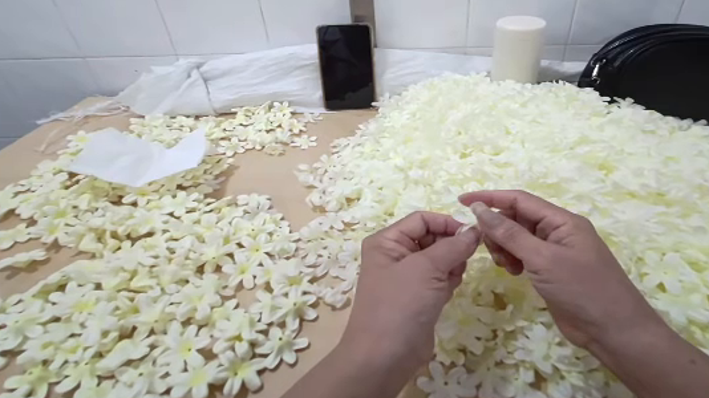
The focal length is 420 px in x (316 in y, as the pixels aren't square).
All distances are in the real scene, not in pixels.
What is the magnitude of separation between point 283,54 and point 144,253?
14.66 inches

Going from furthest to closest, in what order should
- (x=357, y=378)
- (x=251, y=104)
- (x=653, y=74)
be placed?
(x=251, y=104), (x=653, y=74), (x=357, y=378)

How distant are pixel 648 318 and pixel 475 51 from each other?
489 millimetres

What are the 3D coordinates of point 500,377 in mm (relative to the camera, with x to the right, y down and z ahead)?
(94, 142, 321)

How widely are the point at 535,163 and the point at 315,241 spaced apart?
212 millimetres

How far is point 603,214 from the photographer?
0.315 meters

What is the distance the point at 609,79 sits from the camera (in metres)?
0.440

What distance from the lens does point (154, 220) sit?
16.45 inches

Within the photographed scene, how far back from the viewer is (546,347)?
1.020 feet

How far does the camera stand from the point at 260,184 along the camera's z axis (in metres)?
0.483

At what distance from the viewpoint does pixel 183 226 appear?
416 millimetres

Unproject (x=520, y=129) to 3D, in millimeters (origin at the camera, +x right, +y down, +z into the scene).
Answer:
(158, -84, 382)

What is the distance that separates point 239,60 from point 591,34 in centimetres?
52.3

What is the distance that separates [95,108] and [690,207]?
2.406 feet

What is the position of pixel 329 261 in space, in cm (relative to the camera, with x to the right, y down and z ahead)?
(-2.0, 6.4, 39.5)

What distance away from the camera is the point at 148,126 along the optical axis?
56.0 centimetres

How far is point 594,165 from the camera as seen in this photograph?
1.104 feet

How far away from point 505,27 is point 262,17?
0.345 meters

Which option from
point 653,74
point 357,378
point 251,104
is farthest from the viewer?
point 251,104

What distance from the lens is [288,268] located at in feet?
1.253

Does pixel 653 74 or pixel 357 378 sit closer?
pixel 357 378
